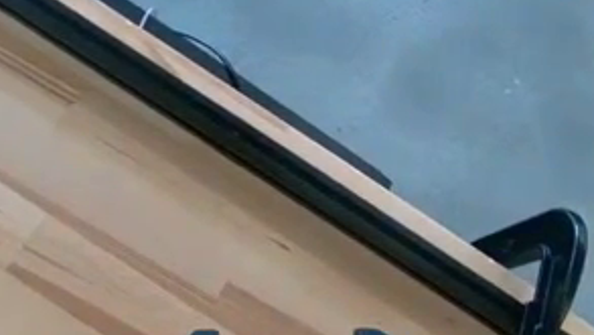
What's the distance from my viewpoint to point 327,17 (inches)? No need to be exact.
Roughly 61 in from the viewpoint.
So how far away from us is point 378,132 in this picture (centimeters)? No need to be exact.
Close to 149 cm.
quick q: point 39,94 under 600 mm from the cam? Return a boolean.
true
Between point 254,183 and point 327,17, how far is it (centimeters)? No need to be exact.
It's about 117 cm.
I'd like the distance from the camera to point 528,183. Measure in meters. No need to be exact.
Depth: 1.55 m.
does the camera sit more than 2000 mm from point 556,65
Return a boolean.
false
